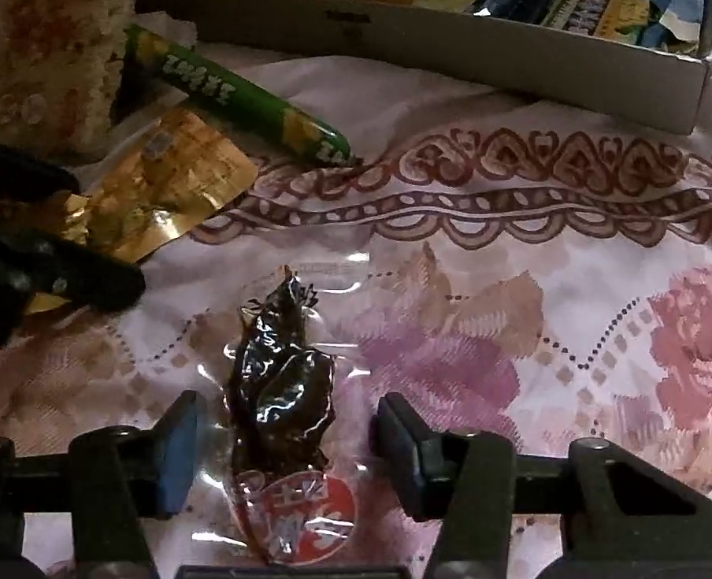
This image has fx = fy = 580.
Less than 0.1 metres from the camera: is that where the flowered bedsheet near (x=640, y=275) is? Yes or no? no
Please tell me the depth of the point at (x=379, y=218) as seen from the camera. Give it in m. 0.220 metres
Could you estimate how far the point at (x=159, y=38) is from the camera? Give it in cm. 23.9 centimetres
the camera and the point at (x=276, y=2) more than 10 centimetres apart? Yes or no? yes
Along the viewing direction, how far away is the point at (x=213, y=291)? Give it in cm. 19.4 centimetres
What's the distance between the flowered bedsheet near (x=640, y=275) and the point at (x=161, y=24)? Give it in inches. 9.8 inches
